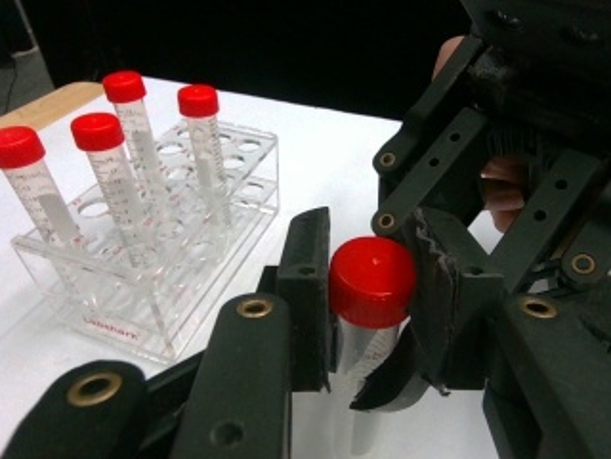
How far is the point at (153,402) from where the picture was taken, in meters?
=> 0.065 meters.
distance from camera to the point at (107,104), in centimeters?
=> It's roughly 49.1 centimeters from the lens.
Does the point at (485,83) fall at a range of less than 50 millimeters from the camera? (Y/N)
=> N
